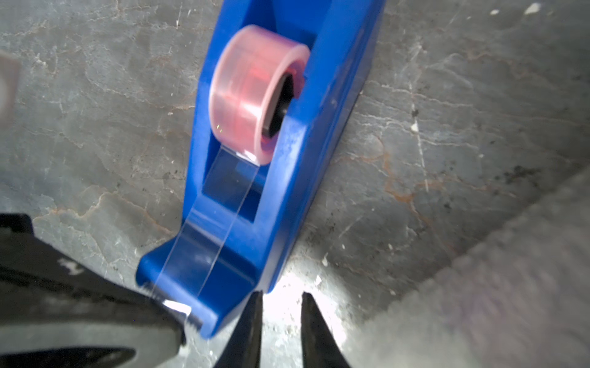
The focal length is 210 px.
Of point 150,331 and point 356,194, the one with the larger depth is point 356,194.
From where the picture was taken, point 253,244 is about 8.9 centimetres away.
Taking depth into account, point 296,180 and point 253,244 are 3.3 centimetres apart.
